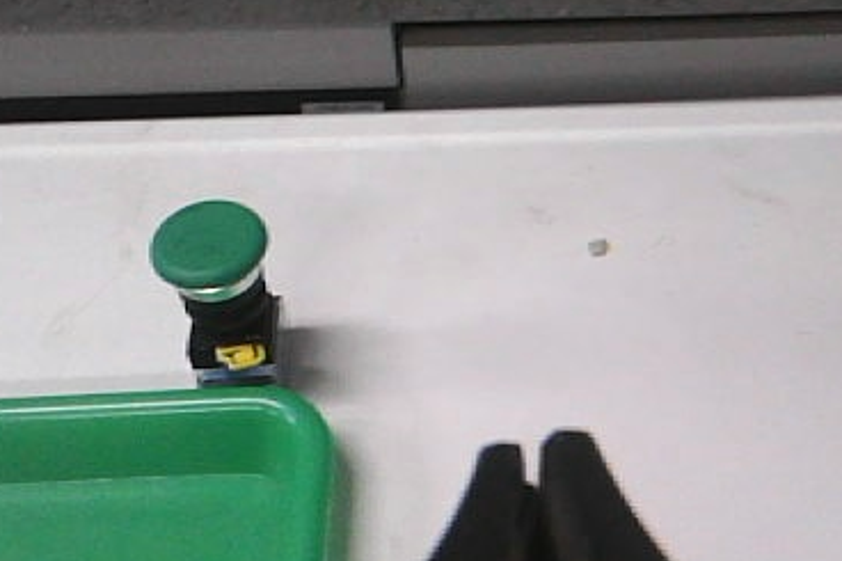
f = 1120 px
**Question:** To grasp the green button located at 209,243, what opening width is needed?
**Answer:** 3.7 centimeters

